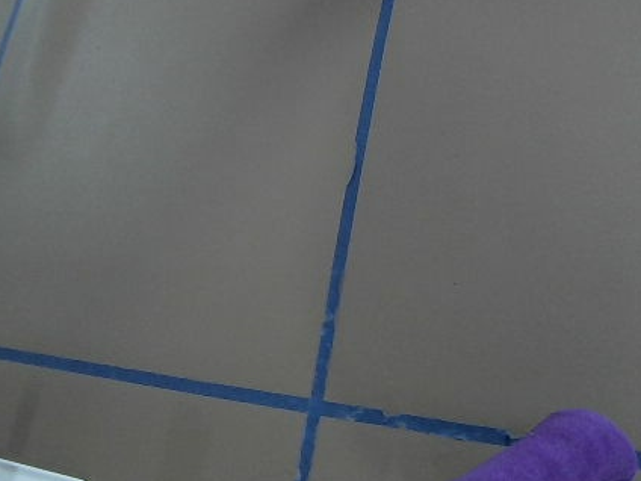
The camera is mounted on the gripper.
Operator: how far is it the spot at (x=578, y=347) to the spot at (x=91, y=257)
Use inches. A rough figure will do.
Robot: 15 inches
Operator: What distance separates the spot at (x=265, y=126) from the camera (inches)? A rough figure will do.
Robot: 22 inches
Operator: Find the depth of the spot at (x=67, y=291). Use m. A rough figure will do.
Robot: 0.58 metres
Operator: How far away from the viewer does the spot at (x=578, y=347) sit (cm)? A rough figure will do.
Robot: 42 centimetres
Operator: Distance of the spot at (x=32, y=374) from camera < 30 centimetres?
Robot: No
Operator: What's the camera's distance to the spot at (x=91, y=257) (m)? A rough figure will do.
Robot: 0.58 metres
